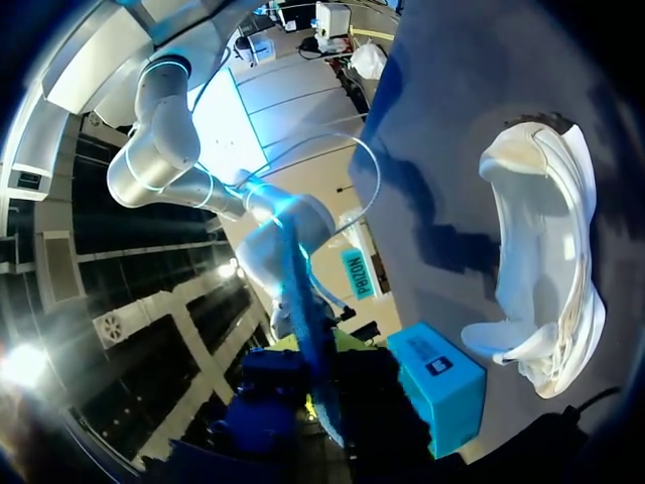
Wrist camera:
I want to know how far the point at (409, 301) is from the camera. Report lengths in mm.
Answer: 726mm.
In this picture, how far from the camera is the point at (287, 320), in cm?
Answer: 27cm.
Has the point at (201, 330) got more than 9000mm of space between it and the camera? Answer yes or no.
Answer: No.
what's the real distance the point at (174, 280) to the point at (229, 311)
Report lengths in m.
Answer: 2.13m.
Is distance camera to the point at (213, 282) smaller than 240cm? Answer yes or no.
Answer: No.
